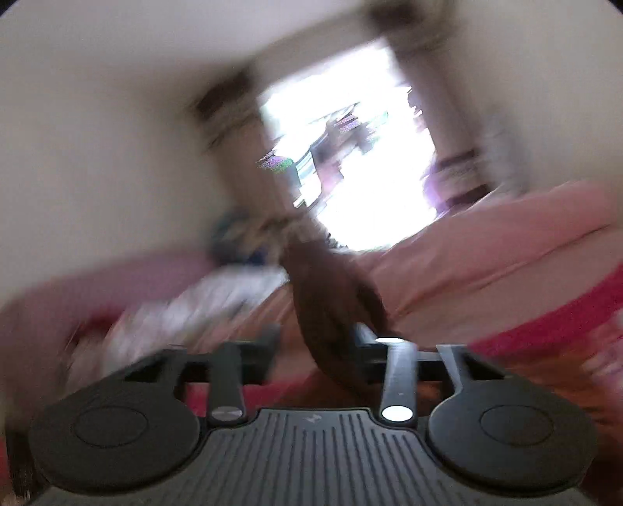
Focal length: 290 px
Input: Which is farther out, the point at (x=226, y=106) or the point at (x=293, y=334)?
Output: The point at (x=226, y=106).
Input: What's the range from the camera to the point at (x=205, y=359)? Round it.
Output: About 8 cm.
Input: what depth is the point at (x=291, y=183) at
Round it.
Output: About 243 cm.
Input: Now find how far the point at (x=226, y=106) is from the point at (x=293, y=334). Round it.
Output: About 258 cm.
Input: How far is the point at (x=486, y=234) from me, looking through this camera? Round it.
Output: About 68 cm.
